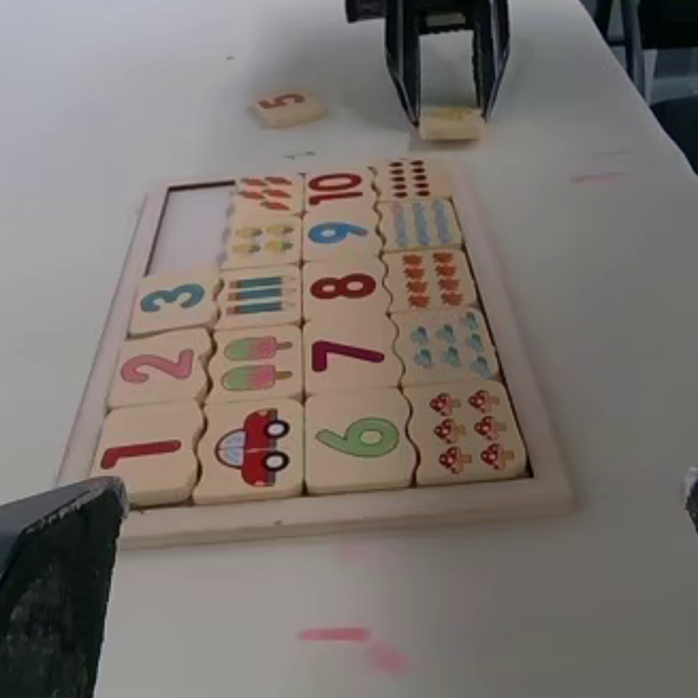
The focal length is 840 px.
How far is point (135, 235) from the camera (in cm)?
32.7
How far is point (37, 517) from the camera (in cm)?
8.1
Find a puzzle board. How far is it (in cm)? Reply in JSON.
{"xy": [312, 366], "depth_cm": 24.7}
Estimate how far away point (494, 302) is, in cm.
26.9
